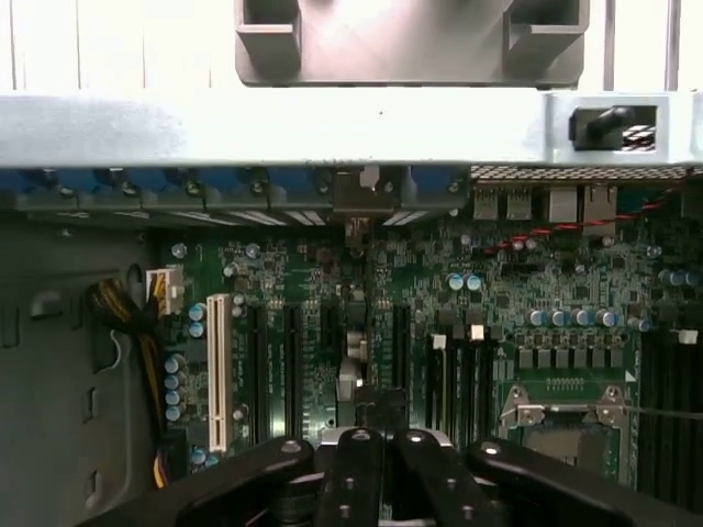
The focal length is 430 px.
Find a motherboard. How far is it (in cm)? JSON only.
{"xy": [506, 323], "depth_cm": 24.7}
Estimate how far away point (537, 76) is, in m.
0.258
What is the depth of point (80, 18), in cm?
25.9
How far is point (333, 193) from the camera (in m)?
0.137
